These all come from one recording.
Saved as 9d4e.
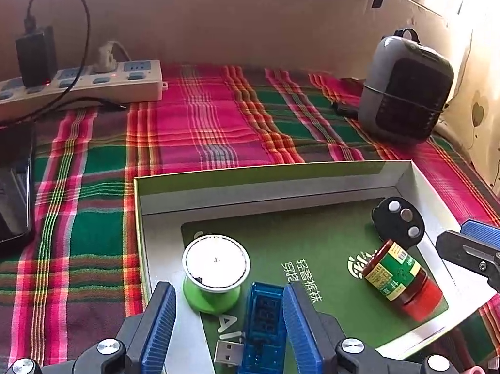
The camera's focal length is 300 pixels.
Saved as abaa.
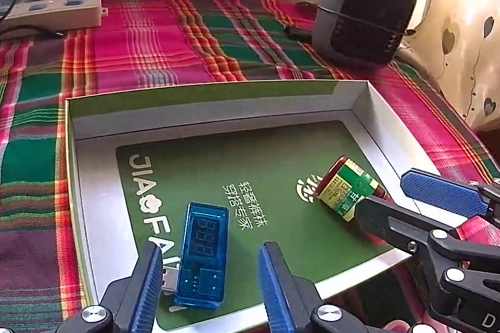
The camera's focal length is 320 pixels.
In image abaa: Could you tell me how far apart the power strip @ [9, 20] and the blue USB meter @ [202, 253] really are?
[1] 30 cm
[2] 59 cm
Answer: 1
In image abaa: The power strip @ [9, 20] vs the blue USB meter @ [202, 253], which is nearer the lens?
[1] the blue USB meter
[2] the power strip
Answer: 1
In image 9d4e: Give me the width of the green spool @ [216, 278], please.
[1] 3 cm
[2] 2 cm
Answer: 1
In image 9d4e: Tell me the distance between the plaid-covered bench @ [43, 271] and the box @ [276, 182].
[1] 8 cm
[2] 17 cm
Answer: 2
